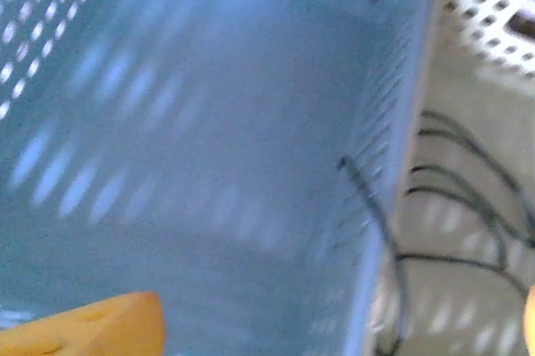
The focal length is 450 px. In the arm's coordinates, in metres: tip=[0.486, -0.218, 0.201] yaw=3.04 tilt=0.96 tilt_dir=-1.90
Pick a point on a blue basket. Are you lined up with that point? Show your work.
Blue basket: pixel (44, 55)
Spot straight below the gripper: (247, 349)
Error right in the image ≈ -0.131 m
Error up in the image ≈ 0.152 m
Image right, in the arm's axes = (cos(yaw), sin(yaw)) = (cos(3.04), sin(3.04)) = (-0.995, 0.101)
Image up, in the arm's axes = (-sin(yaw), cos(yaw)) = (-0.101, -0.995)
Move = error right * image right + error up * image up = -0.131 * (-0.995, 0.101) + 0.152 * (-0.101, -0.995) = (0.115, -0.164) m
Goal = tip + move = (0.486, -0.218) + (0.115, -0.164) = (0.601, -0.382) m
Length of the move = sqrt(0.115^2 + (-0.164)^2) = 0.200 m
Lined up (within 0.02 m)? 0.200 >= 0.02, so no
